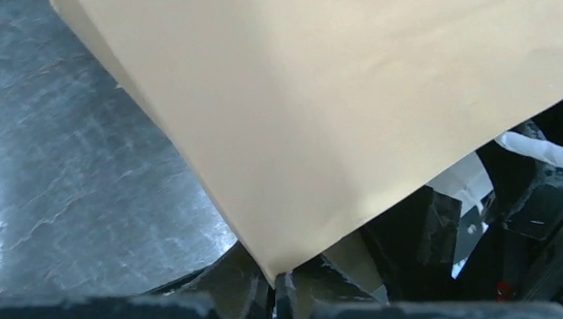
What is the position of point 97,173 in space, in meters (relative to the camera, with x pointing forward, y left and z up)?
(0.323, 0.134, -0.011)

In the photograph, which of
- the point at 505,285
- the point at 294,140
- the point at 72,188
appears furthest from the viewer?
the point at 72,188

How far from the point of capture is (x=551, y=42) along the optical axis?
126mm

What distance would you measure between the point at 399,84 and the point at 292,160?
1.43 inches

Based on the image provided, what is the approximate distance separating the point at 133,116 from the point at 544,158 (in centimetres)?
28.5

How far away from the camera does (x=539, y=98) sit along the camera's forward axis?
4.64 inches

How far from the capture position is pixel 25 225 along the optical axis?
30.6 cm

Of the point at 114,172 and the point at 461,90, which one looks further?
the point at 114,172

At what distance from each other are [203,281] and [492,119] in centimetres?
8.3

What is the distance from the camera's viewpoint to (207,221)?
370mm

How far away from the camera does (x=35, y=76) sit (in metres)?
0.295

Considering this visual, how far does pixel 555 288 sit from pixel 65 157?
29.8cm

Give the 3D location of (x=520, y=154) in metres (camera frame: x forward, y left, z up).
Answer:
(0.112, -0.060, 0.001)

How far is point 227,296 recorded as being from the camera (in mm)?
75

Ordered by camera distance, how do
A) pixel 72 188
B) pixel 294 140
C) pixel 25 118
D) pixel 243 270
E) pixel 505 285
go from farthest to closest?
pixel 72 188
pixel 25 118
pixel 505 285
pixel 294 140
pixel 243 270

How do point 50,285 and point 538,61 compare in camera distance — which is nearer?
point 538,61

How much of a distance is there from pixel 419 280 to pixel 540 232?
0.089m

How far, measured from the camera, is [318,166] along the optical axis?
10.7cm

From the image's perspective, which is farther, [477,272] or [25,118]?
[25,118]

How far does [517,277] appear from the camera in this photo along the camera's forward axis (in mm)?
150

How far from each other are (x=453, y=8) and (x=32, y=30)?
27.1cm

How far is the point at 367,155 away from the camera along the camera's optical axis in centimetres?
10.9

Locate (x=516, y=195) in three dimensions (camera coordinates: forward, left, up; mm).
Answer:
(110, -58, -9)
